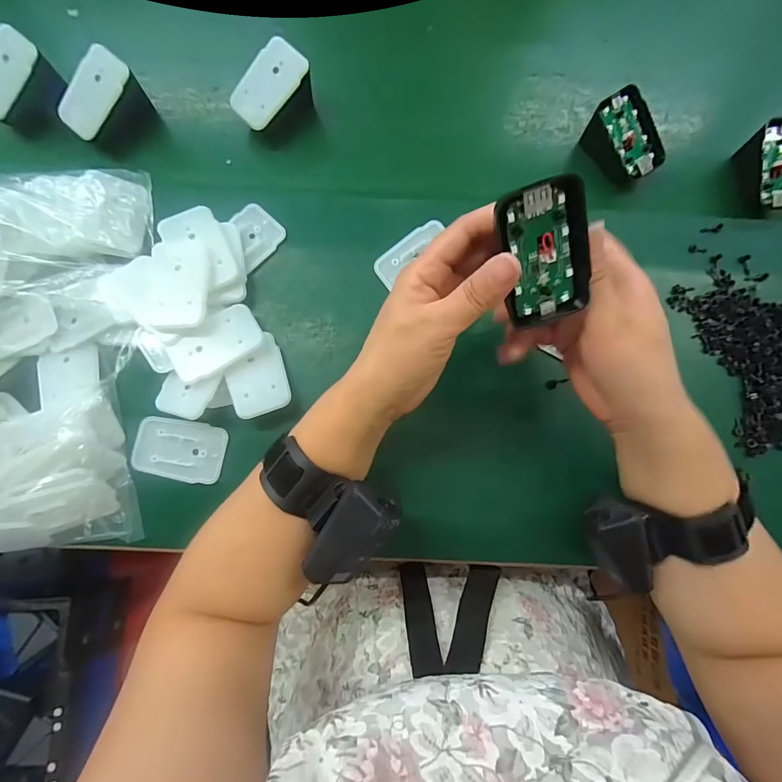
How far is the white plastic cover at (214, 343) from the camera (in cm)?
29.8
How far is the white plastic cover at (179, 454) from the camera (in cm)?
30.4
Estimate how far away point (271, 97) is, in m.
0.320
